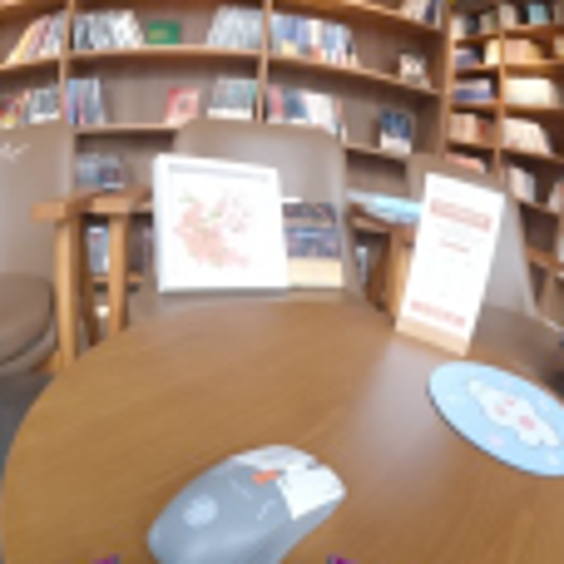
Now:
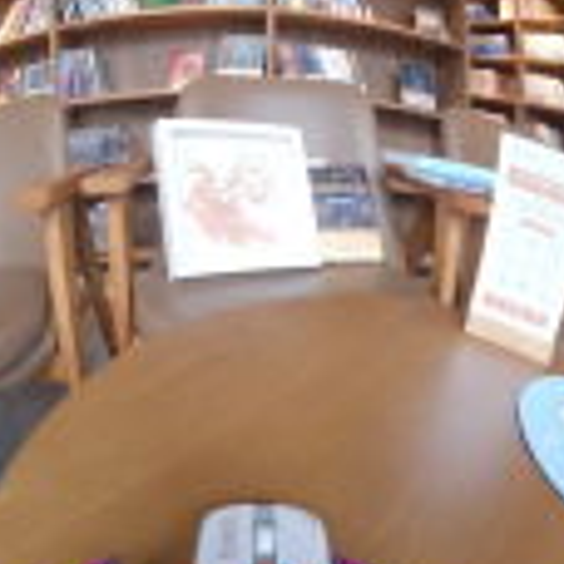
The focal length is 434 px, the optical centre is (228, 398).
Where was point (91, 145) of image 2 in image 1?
[92, 172]
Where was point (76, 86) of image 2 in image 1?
[80, 114]
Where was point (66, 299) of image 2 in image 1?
[69, 302]
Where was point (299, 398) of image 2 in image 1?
[257, 361]
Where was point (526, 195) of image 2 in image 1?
[446, 221]
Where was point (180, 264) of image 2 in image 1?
[169, 279]
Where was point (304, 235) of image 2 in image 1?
[275, 261]
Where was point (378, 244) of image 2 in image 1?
[339, 273]
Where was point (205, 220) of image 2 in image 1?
[191, 243]
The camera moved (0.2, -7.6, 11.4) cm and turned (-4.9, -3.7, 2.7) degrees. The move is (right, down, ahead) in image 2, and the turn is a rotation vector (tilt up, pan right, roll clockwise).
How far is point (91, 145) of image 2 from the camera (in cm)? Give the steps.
Match in image 1: (92, 172)
Lens distortion: too large to triangulate
Estimated depth ≈ 148.1 cm
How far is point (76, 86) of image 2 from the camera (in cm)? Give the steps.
Match in image 1: (80, 114)
Lens distortion: too large to triangulate
Estimated depth ≈ 134.2 cm
